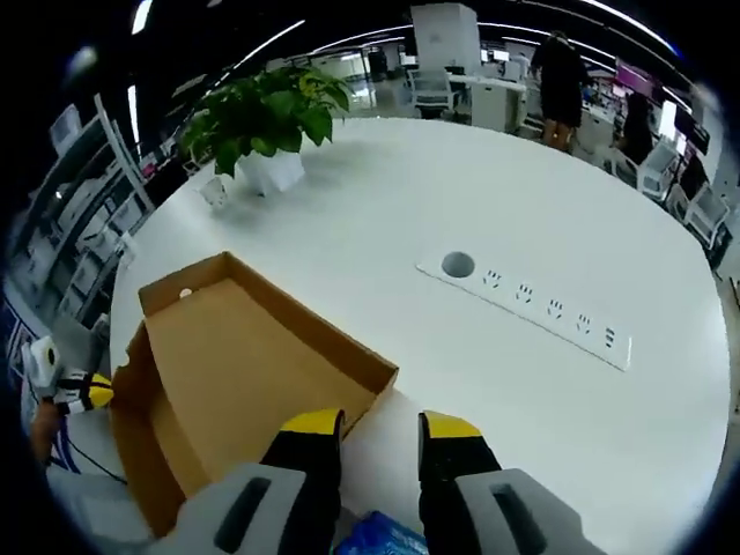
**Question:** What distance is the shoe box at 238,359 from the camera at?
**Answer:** Approx. 20.9 centimetres

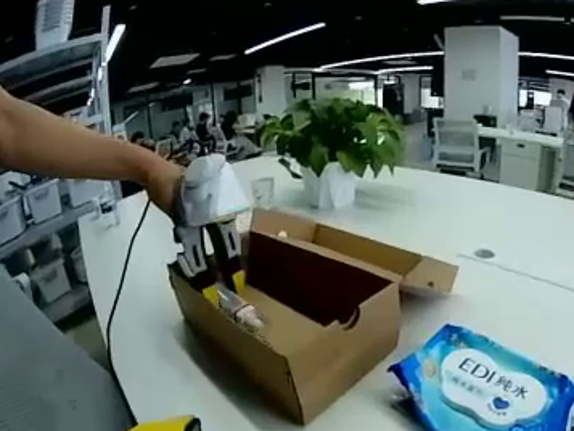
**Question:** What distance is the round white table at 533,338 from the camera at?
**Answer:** Approx. 31.5 centimetres

